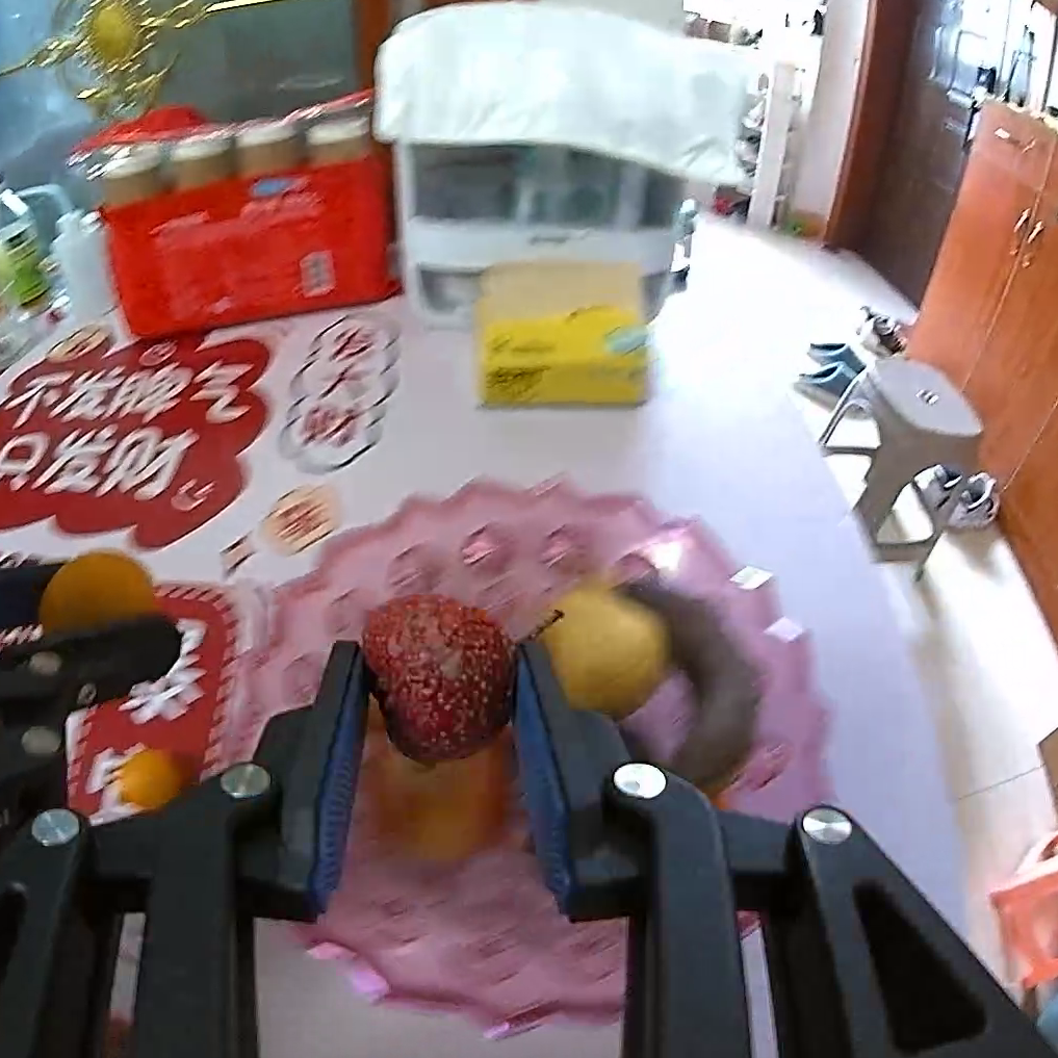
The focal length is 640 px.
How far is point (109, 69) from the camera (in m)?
0.56
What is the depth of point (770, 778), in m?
0.24
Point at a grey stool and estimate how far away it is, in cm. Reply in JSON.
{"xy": [924, 422], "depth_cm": 98.6}
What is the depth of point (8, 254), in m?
0.61
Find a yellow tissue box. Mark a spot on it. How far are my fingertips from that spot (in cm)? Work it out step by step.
Where the fingertips would meet: at (443, 668), depth ≈ 12.9 cm
Yellow tissue box: at (560, 329), depth ≈ 48.5 cm
Ahead = object depth - fingertip depth = 48.5 - 12.9 = 35.6 cm
Right of the fingertips ≈ 9.6 cm
Down from the fingertips ≈ -16.6 cm
Straight-line distance = √(ahead² + right² + down²) = √(35.6² + 9.6² + (-16.6)²) = 40.4 cm
